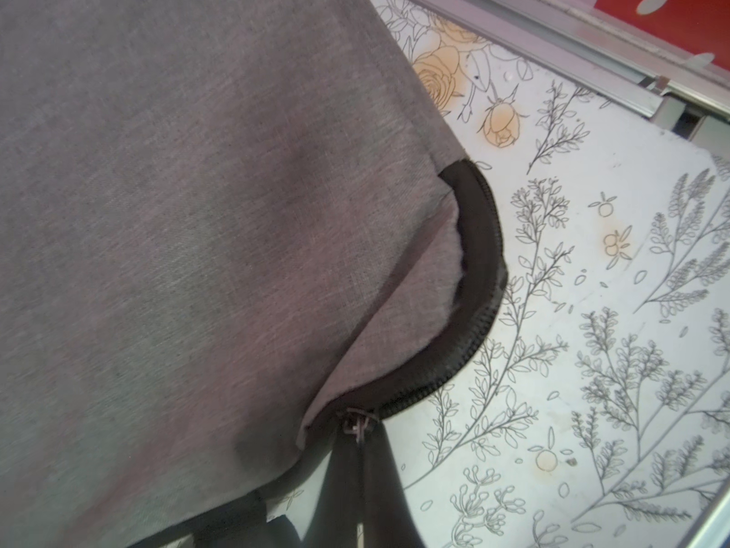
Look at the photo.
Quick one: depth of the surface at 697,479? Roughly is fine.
13 centimetres
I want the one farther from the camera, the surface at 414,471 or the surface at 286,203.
The surface at 414,471
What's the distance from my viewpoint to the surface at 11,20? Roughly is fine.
14 centimetres
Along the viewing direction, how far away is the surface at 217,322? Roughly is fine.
13 centimetres
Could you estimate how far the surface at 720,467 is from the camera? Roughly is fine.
13 centimetres
